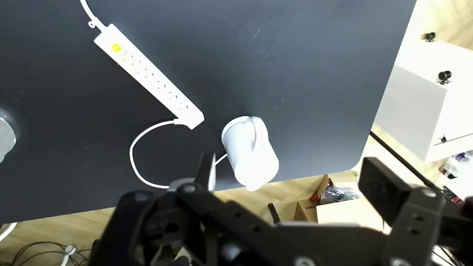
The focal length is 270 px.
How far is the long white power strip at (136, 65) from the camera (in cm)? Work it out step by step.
True size ≈ 5.9 cm
Edge pixels: (129, 73), (145, 56)
Size in the image = √((145 - 129)² + (73 - 56)²) = 23 px
Depth = focal length · true size / size in the image = 270 · 5.9 / 23 = 69.3 cm
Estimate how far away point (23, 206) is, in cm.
83.8
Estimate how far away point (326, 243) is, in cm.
8.8
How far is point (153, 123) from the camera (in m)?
0.778
